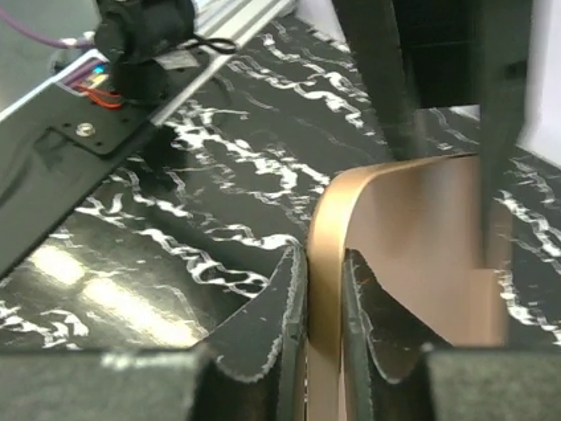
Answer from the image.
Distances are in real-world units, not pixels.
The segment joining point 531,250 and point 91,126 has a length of 20.0 in.
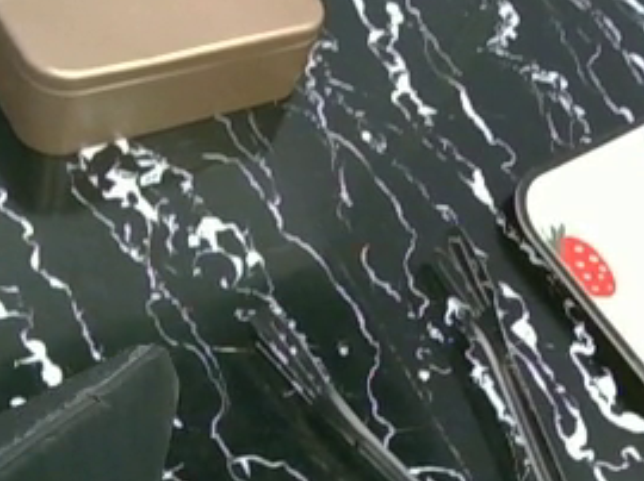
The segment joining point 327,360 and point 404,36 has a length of 11.1 in.
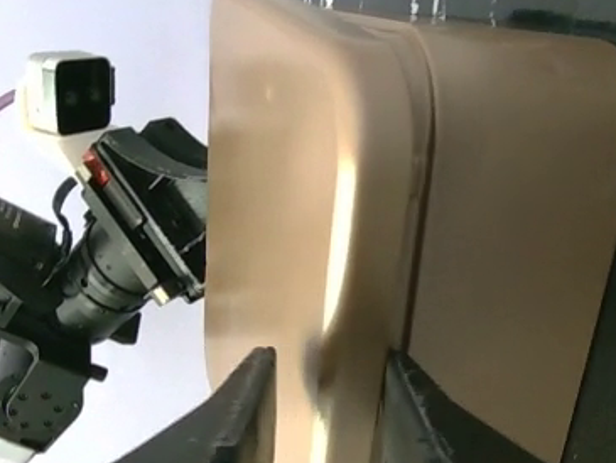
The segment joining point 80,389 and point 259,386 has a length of 14.0 in.
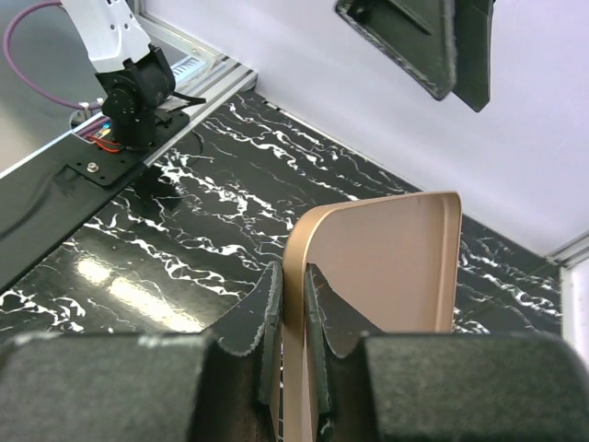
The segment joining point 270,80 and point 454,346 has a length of 31.1 in.
